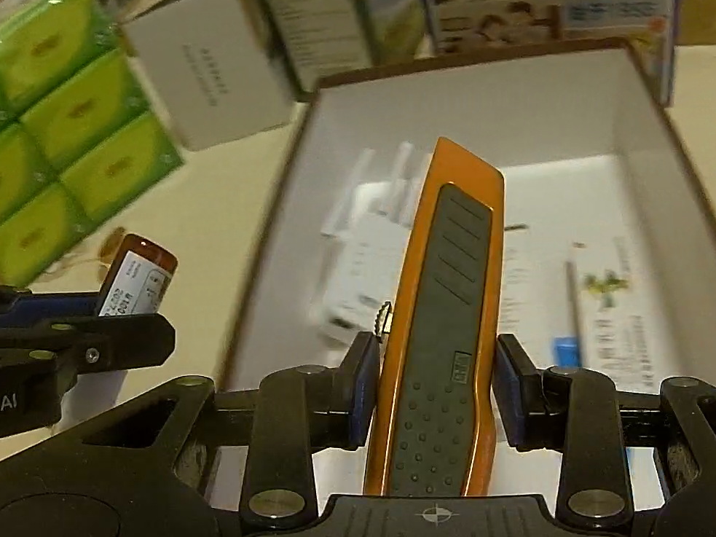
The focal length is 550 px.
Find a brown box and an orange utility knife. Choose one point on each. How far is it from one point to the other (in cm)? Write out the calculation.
Brown box: at (714, 5), depth ≈ 52.4 cm
Orange utility knife: at (430, 443), depth ≈ 11.1 cm
Gap across the image ≈ 42.7 cm
Depth gap = 52.4 − 11.1 = 41.3 cm
Straight-line distance = √(gap across the image² + depth gap²) = √(42.7² + 41.3²) = 59.4 cm
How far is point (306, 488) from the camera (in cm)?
6.1
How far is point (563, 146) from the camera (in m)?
0.451
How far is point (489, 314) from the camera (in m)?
0.138
